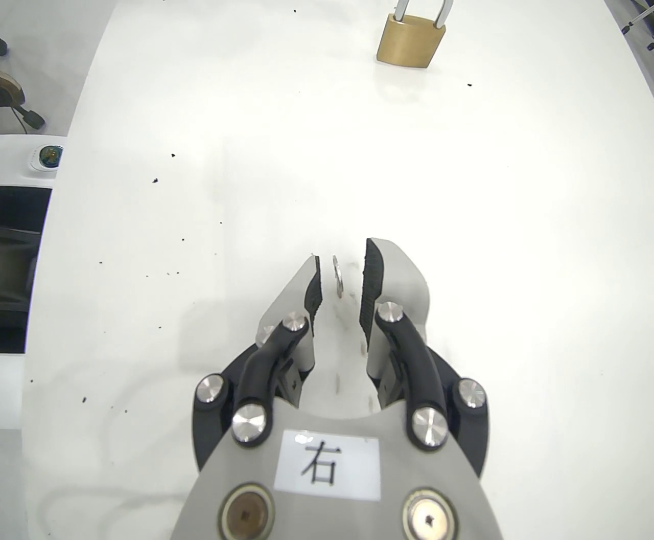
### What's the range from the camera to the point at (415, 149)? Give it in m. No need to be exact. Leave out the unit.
0.18

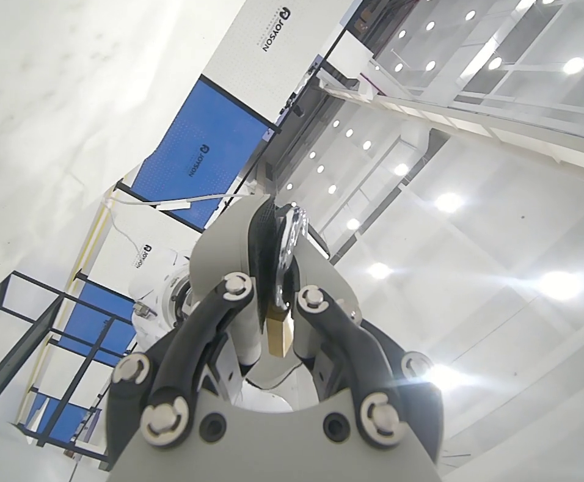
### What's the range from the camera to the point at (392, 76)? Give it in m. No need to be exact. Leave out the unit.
11.05

